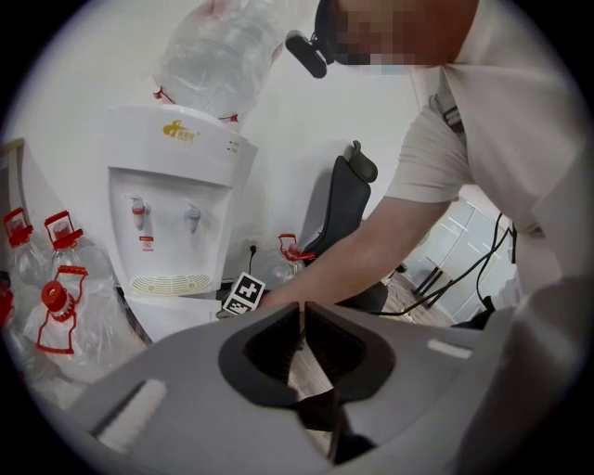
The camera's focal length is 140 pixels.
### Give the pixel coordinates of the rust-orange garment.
I can't see the rust-orange garment here.

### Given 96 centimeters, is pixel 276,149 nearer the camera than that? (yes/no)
yes

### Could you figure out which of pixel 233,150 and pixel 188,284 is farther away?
pixel 188,284

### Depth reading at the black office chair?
80.3 centimeters

